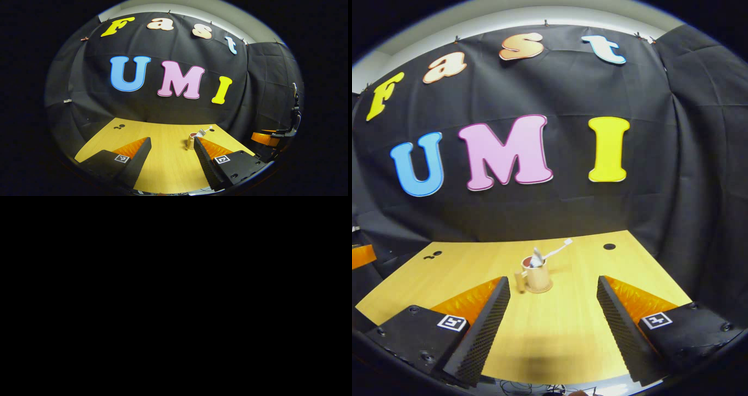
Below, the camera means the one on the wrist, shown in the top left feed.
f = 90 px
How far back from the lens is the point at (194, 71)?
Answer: About 0.61m.
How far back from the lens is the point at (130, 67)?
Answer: About 0.53m.
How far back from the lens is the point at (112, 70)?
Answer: About 0.51m.
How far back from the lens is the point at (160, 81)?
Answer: About 0.61m.
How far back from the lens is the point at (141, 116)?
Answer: About 0.71m.
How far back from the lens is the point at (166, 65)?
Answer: About 0.57m.
